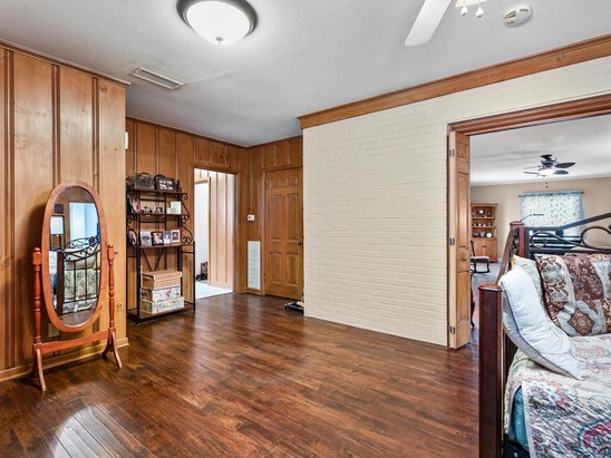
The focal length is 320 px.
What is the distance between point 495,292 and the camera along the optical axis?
113 centimetres

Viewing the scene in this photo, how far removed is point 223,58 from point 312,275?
2.78 meters

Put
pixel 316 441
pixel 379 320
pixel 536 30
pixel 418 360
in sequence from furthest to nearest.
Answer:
pixel 379 320
pixel 418 360
pixel 536 30
pixel 316 441

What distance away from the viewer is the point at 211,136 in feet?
17.5

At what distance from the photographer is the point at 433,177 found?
10.9ft

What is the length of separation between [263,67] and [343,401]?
2871 mm

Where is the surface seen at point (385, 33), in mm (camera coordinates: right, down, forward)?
(612, -1498, 2444)

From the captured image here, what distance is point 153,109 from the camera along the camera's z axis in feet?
13.5

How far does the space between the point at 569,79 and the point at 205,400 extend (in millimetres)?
3808

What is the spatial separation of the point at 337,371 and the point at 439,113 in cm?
270

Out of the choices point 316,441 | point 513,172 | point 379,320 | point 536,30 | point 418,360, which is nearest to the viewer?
point 316,441

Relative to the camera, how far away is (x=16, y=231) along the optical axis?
8.72 ft

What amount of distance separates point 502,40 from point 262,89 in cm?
223

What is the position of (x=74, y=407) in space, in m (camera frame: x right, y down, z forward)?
(-1.58, 1.21, 2.21)

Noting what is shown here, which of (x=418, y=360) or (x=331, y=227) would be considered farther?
(x=331, y=227)

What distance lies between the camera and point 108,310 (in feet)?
10.4

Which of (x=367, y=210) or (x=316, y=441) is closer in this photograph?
(x=316, y=441)

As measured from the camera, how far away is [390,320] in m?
3.63

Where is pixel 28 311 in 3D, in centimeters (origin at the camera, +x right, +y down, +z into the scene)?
(-232, 69, 272)

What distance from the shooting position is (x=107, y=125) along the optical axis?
316 cm

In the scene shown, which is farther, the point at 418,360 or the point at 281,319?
the point at 281,319

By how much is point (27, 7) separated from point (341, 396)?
11.3 feet

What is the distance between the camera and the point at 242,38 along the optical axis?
2.45 metres
